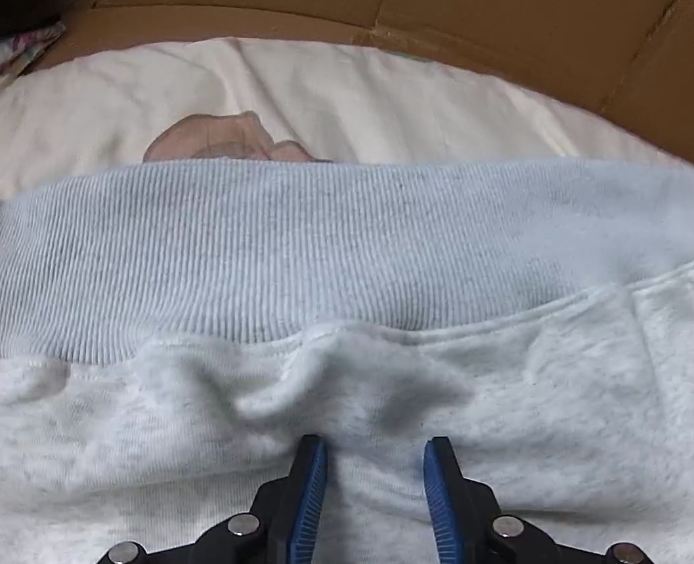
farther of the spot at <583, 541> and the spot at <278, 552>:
the spot at <583, 541>
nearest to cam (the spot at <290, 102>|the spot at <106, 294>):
the spot at <106, 294>
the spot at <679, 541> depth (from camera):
0.104 m
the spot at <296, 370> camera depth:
0.109 m
